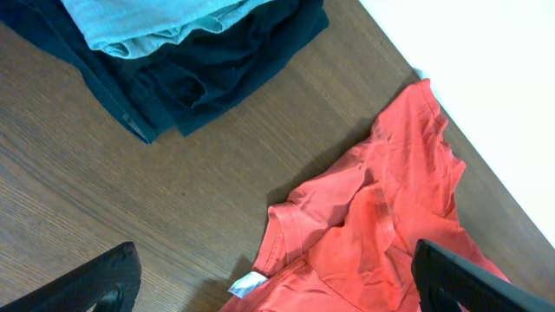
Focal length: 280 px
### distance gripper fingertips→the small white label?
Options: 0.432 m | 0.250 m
0.250 m

